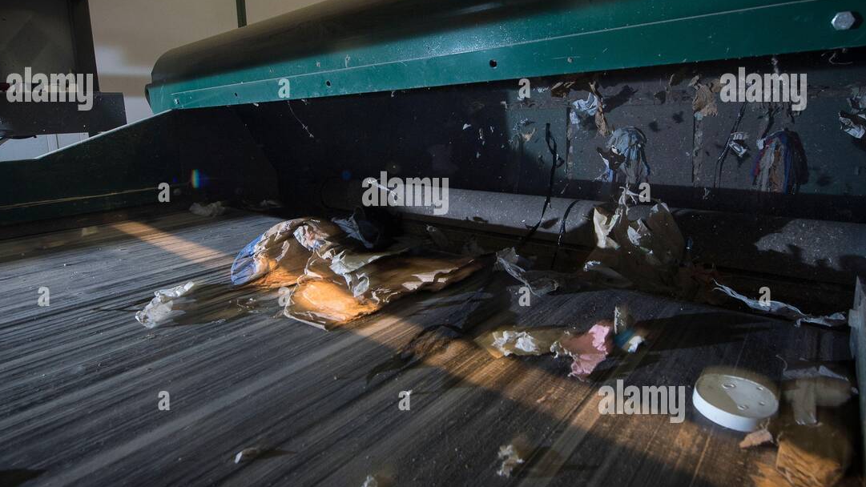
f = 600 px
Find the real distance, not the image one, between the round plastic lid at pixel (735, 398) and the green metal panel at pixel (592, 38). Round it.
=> I'd say 52cm.
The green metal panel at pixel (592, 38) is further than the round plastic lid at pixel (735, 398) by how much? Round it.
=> Just about 15cm.
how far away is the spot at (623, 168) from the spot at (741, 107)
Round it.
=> roughly 25cm
